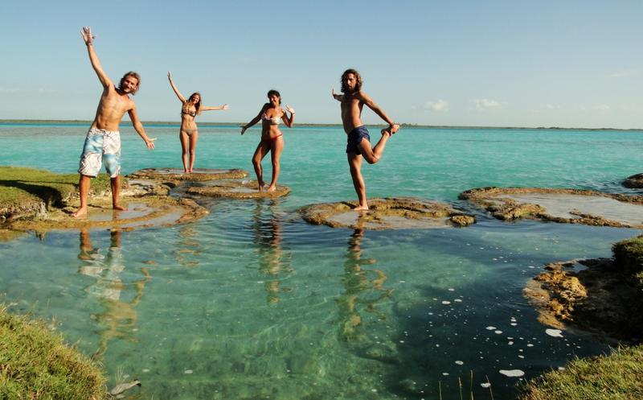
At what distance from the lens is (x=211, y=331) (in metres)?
3.98

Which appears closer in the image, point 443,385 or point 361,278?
point 443,385

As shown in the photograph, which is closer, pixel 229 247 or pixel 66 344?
pixel 66 344

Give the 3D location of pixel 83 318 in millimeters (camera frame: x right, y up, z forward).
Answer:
(-2067, -1028, 4090)

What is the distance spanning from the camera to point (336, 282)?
523cm

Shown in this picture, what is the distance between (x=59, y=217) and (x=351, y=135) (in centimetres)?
519

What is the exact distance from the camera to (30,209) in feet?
25.5

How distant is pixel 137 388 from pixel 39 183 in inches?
282

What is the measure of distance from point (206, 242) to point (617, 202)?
9.86 m

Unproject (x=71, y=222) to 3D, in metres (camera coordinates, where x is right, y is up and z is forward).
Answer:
(-3.96, -0.36, 7.45)

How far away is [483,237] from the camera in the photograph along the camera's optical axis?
293 inches

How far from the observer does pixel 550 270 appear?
5.65 m

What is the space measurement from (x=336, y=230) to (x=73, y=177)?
6.00m

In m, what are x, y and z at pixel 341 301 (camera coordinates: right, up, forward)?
(0.20, -1.01, 4.69)

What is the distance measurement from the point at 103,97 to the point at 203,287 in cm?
439

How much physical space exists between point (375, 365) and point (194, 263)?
10.0 feet

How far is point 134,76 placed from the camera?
7855 millimetres

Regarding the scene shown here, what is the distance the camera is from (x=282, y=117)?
11.1 metres

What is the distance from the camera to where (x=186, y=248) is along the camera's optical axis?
6.46m

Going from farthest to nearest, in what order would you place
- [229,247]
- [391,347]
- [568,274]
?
[229,247] > [568,274] > [391,347]

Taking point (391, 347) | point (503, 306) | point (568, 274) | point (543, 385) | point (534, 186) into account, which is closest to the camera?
point (543, 385)

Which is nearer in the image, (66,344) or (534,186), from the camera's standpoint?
(66,344)

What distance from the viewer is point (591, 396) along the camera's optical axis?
2.71 meters
